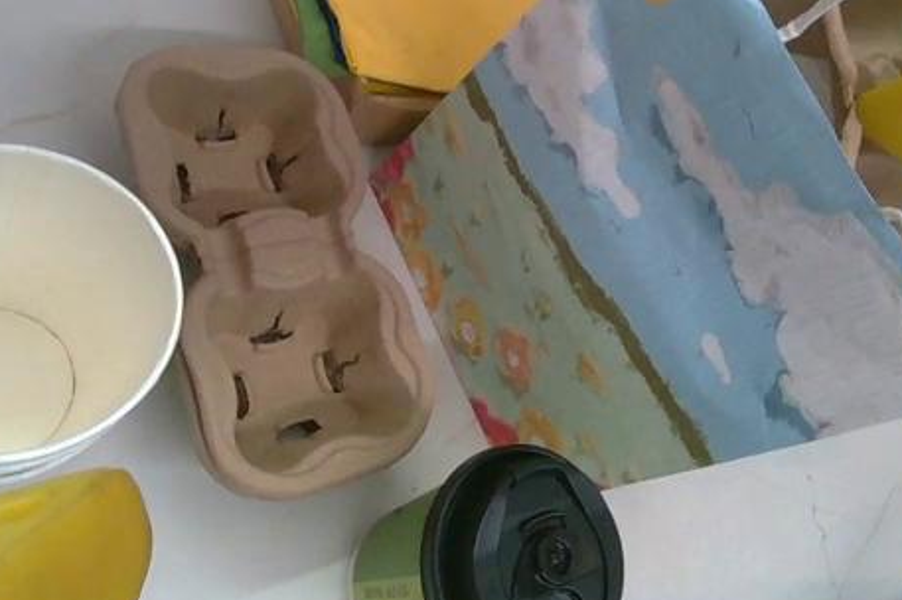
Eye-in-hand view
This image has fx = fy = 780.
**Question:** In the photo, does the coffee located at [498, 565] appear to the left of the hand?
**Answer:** Yes.

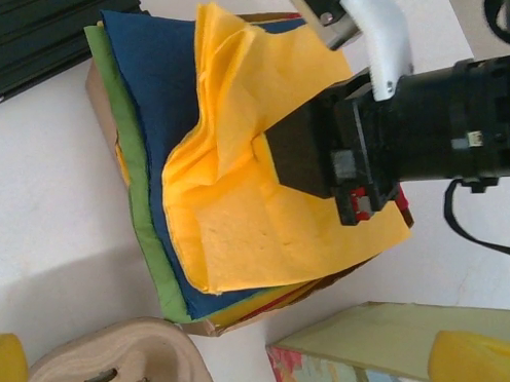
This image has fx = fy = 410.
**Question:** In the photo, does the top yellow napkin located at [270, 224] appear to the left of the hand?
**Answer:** No.

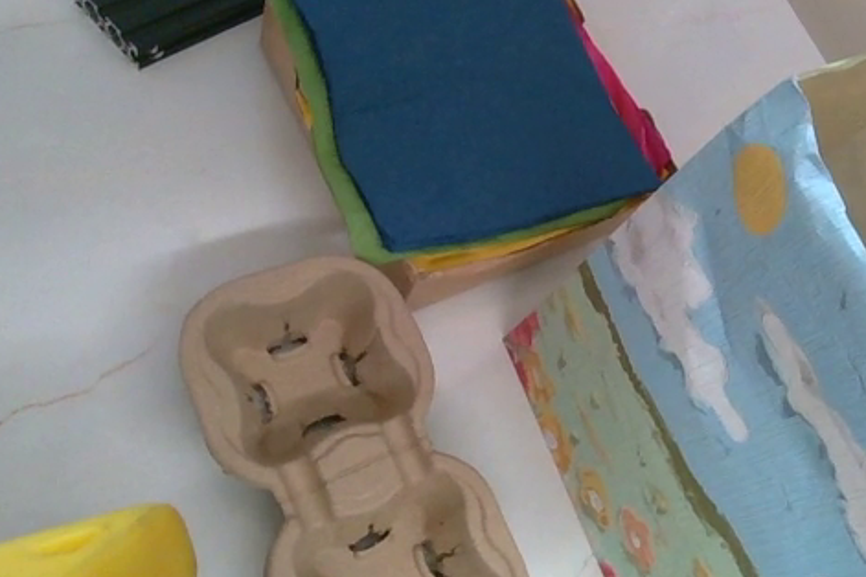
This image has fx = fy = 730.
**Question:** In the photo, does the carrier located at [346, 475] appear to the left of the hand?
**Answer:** Yes.

